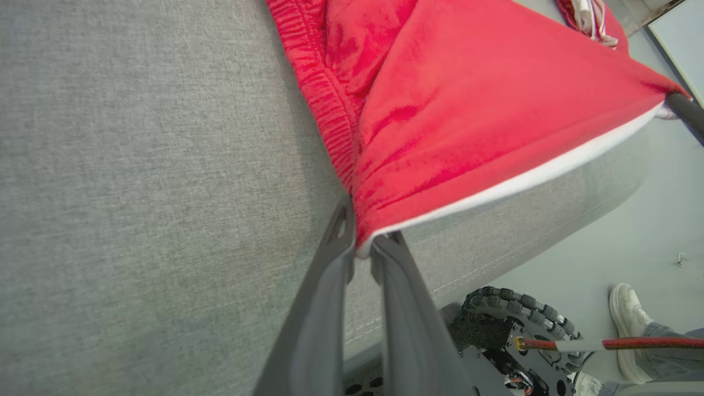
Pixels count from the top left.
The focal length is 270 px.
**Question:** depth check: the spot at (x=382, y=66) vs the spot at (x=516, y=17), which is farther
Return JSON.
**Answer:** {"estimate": "spot at (x=516, y=17)"}

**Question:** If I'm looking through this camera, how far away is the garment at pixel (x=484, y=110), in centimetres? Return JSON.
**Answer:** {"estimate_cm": 16.2}

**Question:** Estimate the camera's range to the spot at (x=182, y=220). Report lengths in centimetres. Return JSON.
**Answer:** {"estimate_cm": 11.1}

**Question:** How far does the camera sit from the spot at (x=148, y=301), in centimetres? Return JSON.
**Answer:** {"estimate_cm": 10.2}

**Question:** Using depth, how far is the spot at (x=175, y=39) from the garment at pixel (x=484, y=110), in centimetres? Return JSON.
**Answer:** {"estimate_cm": 17.1}

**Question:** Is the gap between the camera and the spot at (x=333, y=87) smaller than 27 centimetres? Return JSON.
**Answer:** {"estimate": true}

